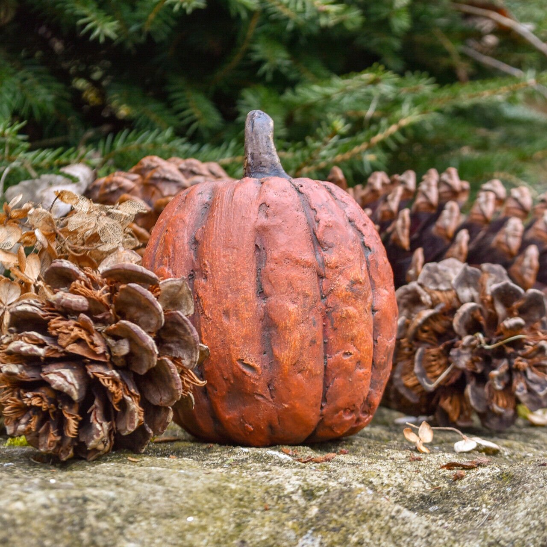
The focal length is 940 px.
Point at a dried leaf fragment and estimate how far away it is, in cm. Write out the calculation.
Pixel: (466, 464)
Edge pixels: (439, 468), (490, 461)
Apparent size = √((490 - 439)² + (468 - 461)²) = 51 px
Physical size ≈ 1.5 cm
Depth = focal length · physical size / apparent size = 940 · 1.5 / 51 = 27.6 cm
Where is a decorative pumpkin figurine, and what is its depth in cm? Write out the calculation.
Pixel: (280, 302)
Edge pixels: (247, 116), (310, 439)
Apparent size = √((310 - 247)² + (439 - 116)²) = 329 px
Physical size ≈ 9.9 cm
Depth = focal length · physical size / apparent size = 940 · 9.9 / 329 = 28.3 cm
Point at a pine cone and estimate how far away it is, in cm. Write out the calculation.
Pixel: (152, 184)
Edge pixels: (91, 198), (222, 168)
Apparent size = √((222 - 91)² + (198 - 168)²) = 134 px
Physical size ≈ 4.9 cm
Depth = focal length · physical size / apparent size = 940 · 4.9 / 134 = 34.4 cm
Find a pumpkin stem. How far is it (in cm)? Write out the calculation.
Pixel: (261, 147)
Edge pixels: (255, 110), (266, 176)
Apparent size = √((266 - 255)² + (176 - 110)²) = 67 px
Physical size ≈ 2.2 cm
Depth = focal length · physical size / apparent size = 940 · 2.2 / 67 = 30.9 cm
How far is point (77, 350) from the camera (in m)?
0.25
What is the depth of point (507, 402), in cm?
33.3
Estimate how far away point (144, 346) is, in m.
0.26
